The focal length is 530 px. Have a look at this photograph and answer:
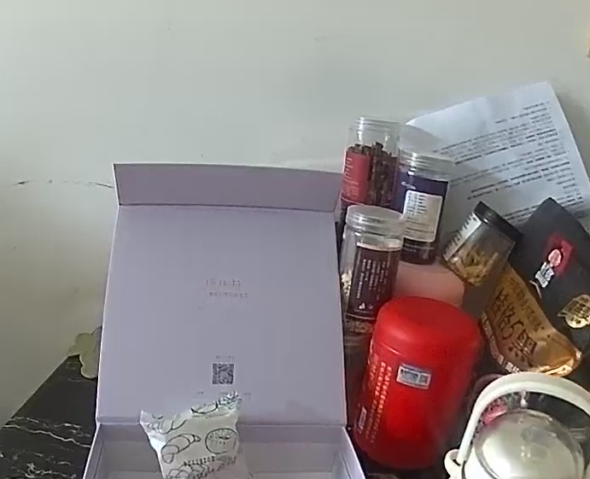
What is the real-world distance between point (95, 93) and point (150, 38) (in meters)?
0.104

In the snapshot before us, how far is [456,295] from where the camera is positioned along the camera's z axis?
21.65 inches

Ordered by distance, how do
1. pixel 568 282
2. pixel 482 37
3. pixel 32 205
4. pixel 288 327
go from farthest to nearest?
pixel 32 205, pixel 482 37, pixel 288 327, pixel 568 282

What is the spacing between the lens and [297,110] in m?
0.630

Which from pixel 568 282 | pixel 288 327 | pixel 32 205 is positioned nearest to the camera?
pixel 568 282

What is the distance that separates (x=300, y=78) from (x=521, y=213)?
30.2cm

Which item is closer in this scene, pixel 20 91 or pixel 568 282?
pixel 568 282

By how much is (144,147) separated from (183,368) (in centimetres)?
33.6

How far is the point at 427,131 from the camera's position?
0.598 meters

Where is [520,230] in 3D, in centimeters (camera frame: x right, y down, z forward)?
(25.2, -2.1, 55.6)

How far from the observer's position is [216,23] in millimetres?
610

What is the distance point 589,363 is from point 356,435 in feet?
0.797

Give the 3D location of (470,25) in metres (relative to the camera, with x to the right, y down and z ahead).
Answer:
(0.205, -0.268, 0.572)

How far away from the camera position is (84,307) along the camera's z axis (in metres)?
0.738

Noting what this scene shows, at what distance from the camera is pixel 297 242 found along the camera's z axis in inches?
21.04

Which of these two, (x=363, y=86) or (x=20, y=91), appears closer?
(x=363, y=86)

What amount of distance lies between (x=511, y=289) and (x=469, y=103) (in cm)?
22.6

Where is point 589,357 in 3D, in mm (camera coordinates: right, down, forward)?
(241, 83, 373)

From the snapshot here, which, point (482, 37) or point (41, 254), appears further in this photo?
point (41, 254)

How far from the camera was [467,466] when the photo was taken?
30.3 cm

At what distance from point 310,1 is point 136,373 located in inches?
18.23

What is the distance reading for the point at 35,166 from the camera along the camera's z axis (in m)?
0.689

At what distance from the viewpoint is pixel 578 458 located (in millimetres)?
272
